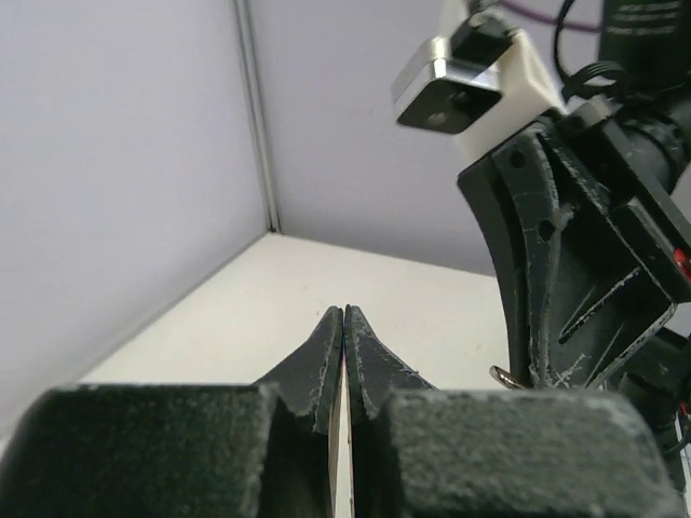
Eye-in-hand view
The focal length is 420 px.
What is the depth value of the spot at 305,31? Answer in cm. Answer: 80.0 centimeters
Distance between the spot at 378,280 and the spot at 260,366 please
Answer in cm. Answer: 28.9 centimeters
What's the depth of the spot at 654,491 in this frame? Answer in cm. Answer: 3.0 centimeters
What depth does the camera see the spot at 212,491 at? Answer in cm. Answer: 3.2 centimeters
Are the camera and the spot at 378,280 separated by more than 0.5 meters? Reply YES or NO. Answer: YES
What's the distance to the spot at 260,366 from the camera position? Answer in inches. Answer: 25.4 inches
